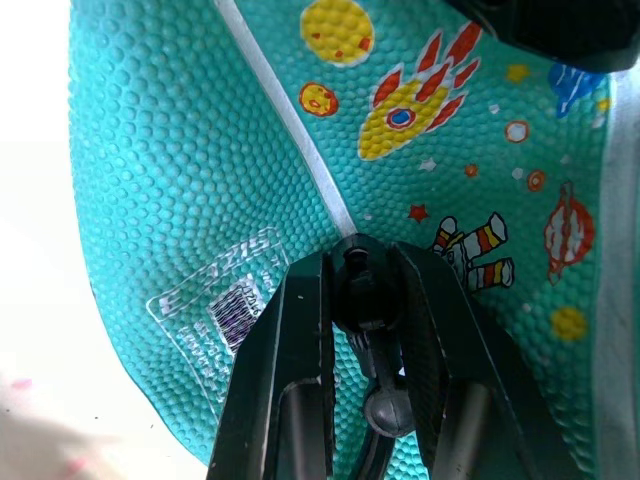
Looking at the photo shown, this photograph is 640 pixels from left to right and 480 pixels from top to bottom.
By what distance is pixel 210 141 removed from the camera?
0.238 feet

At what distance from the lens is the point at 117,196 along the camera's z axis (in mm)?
73

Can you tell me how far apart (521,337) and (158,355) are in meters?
0.077

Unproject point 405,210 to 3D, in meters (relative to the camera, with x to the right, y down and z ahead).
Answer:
(0.021, -0.006, 0.094)

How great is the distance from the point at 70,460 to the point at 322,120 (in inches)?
5.97

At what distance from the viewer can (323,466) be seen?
0.210 feet

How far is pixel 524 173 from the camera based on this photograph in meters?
0.073

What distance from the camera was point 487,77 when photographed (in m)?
0.070

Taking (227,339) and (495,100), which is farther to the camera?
(227,339)

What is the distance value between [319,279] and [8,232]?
0.112m

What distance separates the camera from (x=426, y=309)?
0.070 meters

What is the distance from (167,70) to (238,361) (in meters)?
0.049

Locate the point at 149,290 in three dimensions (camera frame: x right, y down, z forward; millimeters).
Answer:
(-36, 11, 82)

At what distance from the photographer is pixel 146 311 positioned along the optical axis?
0.277 feet

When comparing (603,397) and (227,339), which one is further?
(227,339)

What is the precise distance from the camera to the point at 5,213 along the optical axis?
4.86 inches
